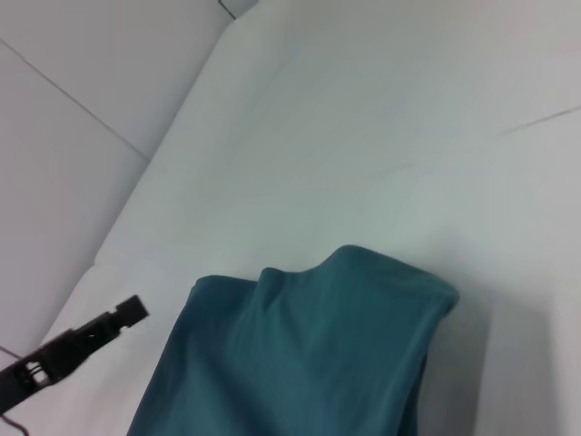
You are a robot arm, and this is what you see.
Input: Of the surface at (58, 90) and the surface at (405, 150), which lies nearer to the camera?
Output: the surface at (405, 150)
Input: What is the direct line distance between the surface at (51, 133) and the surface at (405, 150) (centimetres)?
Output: roughly 63.1 cm
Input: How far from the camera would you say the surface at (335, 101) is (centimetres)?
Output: roughly 58.9 cm
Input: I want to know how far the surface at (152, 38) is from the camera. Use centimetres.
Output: roughly 100.9 cm
